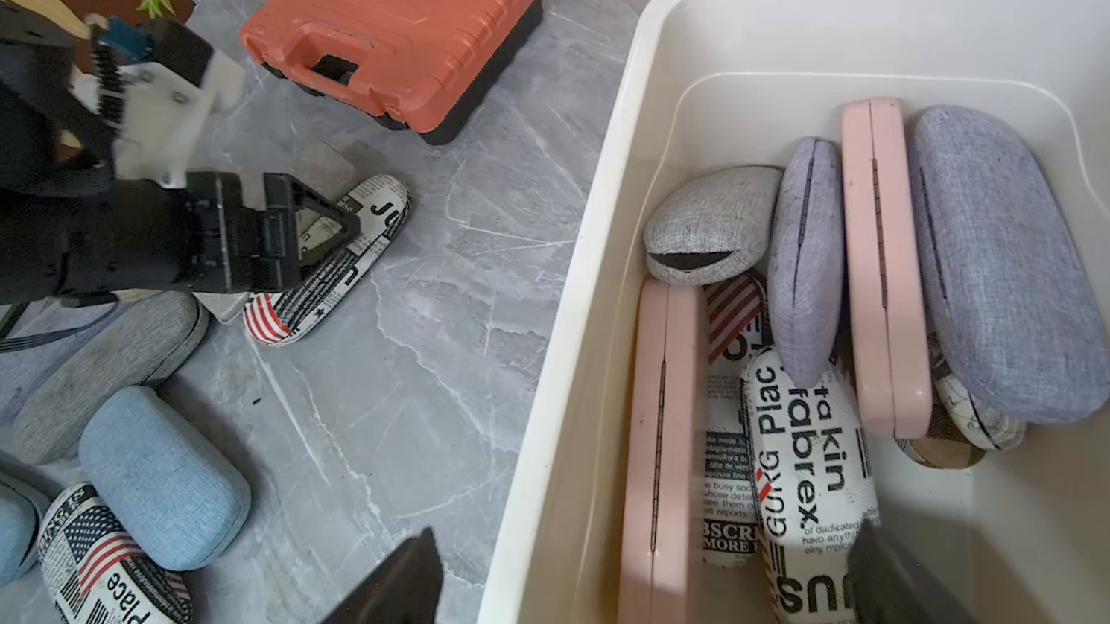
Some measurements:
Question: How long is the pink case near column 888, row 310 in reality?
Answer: roughly 16.2 cm

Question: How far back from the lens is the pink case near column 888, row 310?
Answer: roughly 22.4 cm

